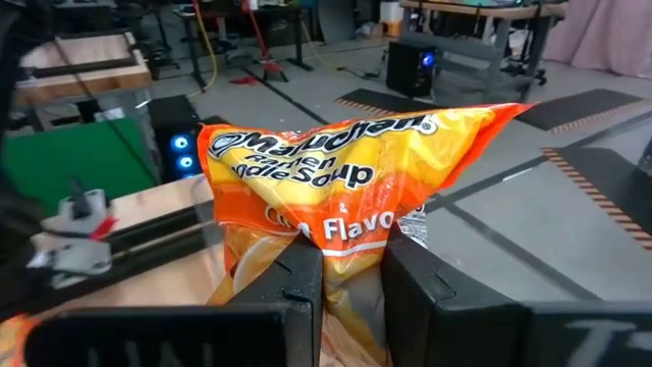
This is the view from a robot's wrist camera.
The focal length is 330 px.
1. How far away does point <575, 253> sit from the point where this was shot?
59.7in
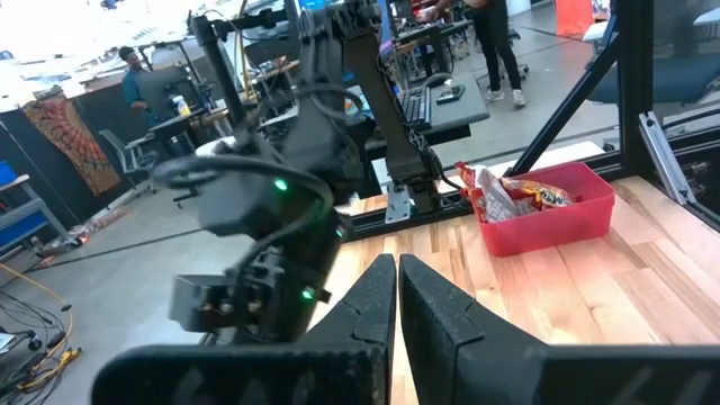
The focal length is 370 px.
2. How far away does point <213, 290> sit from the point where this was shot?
9.4in
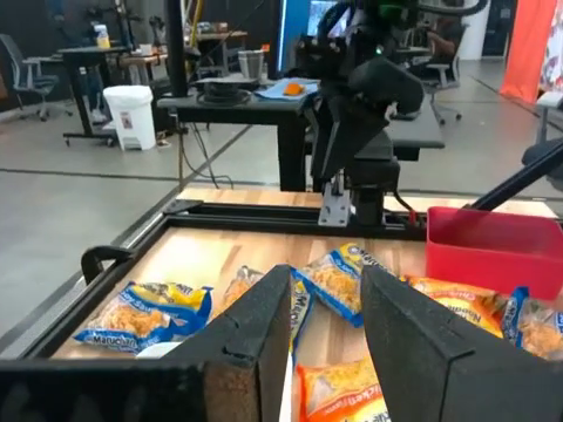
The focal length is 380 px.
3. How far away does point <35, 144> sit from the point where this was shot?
169.8in
